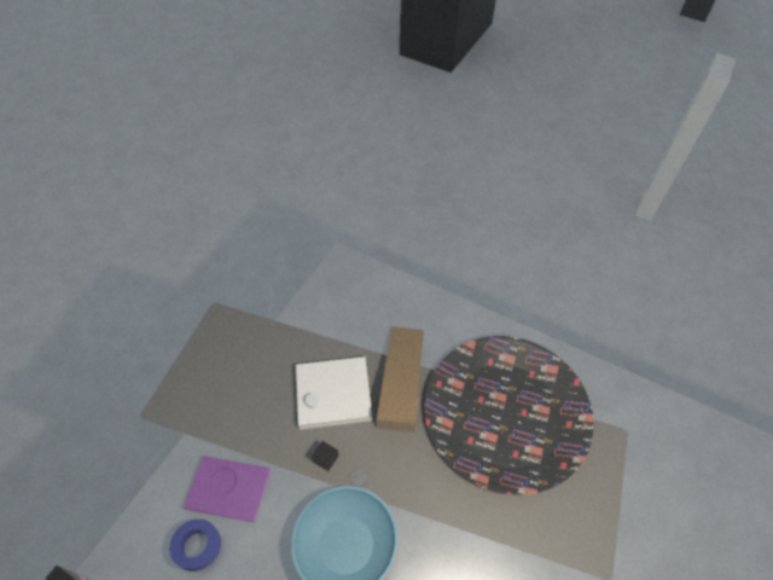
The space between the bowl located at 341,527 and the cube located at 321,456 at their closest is 37 millimeters.
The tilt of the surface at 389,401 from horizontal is 16°.
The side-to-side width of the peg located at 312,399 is 19 millimeters.
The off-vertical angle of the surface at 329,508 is 48°.
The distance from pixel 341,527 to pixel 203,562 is 169 millimeters.
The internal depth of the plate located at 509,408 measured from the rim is 18 millimeters.
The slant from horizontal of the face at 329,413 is 1°.
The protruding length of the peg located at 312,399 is 12 millimeters.
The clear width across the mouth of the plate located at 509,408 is 243 millimeters.
